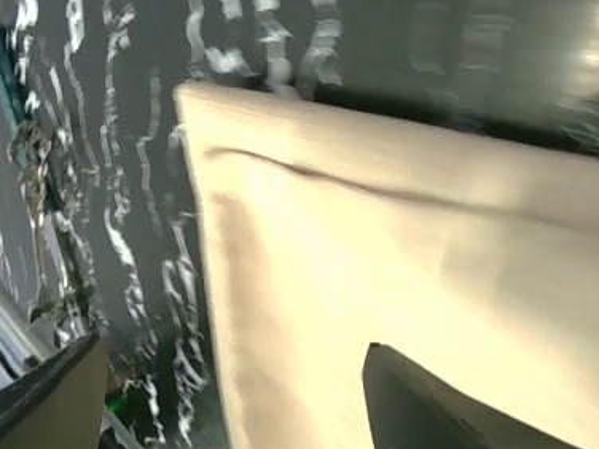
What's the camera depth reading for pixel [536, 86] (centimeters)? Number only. 15.0
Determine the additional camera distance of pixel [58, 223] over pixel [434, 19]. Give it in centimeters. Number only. 23.2
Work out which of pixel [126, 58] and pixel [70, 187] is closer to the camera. pixel [126, 58]
